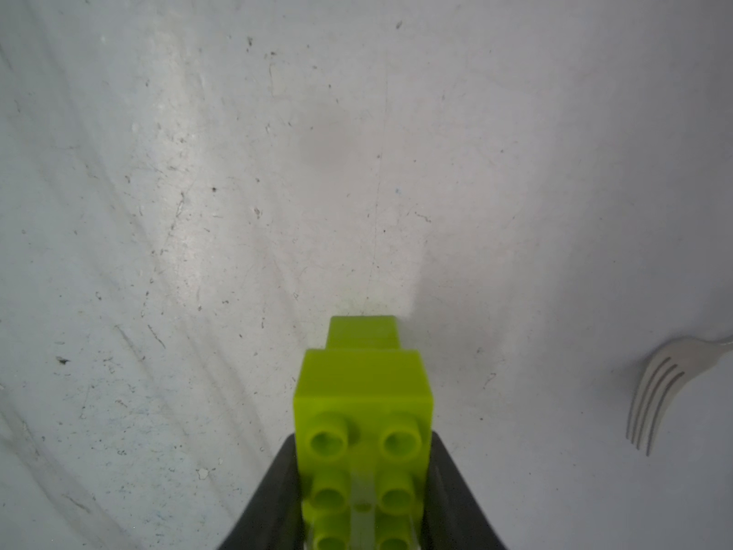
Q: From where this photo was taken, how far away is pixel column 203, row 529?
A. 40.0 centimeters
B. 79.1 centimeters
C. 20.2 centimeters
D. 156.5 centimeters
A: C
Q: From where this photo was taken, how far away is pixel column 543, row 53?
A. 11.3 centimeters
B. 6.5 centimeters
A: A
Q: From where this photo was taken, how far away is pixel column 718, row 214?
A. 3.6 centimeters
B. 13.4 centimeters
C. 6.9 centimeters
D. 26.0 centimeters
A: B
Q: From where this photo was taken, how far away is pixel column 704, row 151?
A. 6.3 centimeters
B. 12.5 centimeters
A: B
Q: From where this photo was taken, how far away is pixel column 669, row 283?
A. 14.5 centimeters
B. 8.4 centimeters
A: A
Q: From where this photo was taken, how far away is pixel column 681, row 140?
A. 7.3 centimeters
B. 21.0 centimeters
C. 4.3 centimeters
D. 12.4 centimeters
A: D
